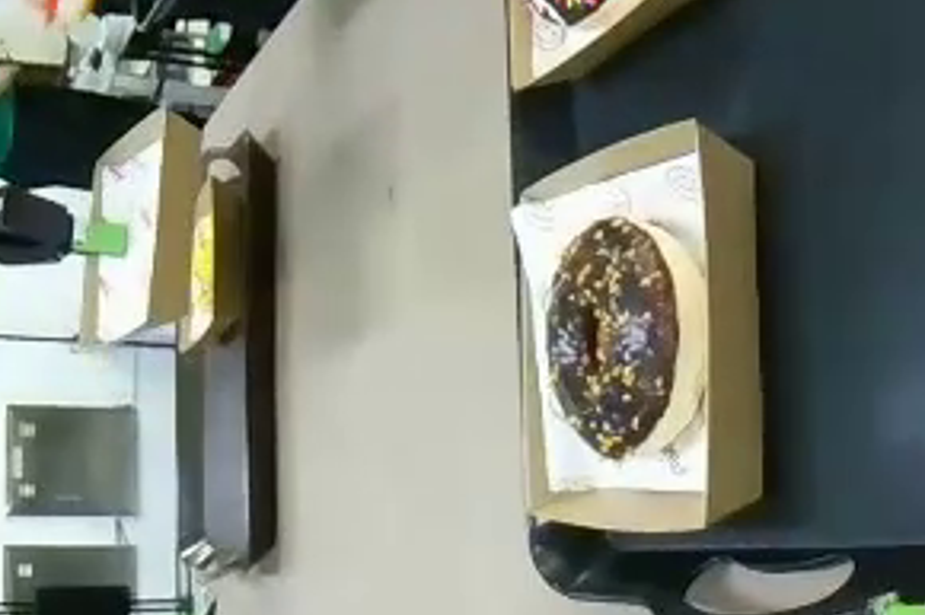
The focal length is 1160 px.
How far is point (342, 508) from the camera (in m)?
0.80
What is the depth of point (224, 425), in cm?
106.7
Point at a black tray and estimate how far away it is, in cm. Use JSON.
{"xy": [859, 58], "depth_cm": 37.7}
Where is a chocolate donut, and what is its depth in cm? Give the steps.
Pixel: (626, 307)
Endpoints: (625, 221), (625, 454)
Apparent size = 454 − 221 = 233 px
Physical size ≈ 8.9 cm
Depth = focal length × physical size ÷ apparent size = 1160 × 8.9 ÷ 233 = 44.3 cm
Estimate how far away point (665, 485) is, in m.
0.42
